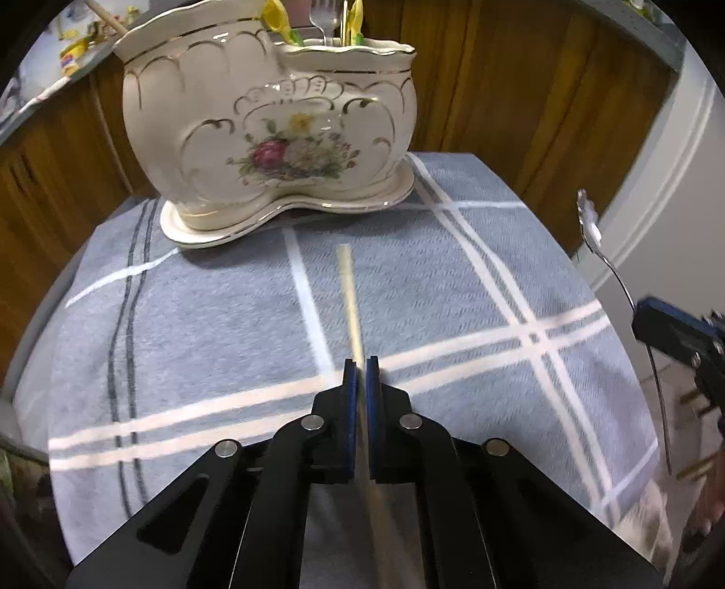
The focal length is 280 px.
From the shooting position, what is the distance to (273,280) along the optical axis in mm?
160

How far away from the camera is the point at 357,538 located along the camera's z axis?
8.7 cm

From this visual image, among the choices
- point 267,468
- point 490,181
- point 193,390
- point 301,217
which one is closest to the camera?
point 267,468

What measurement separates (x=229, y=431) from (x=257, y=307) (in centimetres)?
6.9

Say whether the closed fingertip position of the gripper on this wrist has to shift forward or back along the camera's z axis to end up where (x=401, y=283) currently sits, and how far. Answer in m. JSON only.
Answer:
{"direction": "forward", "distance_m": 0.033}

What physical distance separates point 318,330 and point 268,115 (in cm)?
11.3

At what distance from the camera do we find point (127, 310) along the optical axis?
13.7 cm

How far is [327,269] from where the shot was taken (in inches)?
6.54

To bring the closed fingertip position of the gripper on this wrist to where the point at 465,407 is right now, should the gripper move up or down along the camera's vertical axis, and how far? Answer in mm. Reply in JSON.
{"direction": "down", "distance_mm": 19}

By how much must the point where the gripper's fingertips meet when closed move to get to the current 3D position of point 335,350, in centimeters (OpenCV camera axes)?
(-1.3, -0.9, 0.8)

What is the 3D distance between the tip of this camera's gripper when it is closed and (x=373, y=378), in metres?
0.023

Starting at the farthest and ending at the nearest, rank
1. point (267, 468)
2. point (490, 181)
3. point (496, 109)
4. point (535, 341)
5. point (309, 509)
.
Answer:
point (496, 109), point (490, 181), point (535, 341), point (309, 509), point (267, 468)

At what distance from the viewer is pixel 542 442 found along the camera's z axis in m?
0.112

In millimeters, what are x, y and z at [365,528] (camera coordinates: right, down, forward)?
(1, 99, 91)

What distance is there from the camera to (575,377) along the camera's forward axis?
0.132 meters

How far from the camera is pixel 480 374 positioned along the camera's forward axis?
134 millimetres

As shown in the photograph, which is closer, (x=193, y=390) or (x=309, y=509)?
(x=309, y=509)

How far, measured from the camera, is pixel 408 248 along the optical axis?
181 mm

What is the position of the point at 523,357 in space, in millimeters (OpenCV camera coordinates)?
(93, 34, 140)

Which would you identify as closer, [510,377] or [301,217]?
[510,377]

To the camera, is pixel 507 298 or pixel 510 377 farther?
pixel 507 298

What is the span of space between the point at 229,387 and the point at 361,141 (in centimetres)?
14.2

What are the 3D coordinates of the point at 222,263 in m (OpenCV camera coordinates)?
(-0.091, -0.023, 0.164)

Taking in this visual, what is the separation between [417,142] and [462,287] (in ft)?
0.973

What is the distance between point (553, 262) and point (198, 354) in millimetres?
256

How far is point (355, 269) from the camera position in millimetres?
168

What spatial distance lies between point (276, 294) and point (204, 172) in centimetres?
7.9
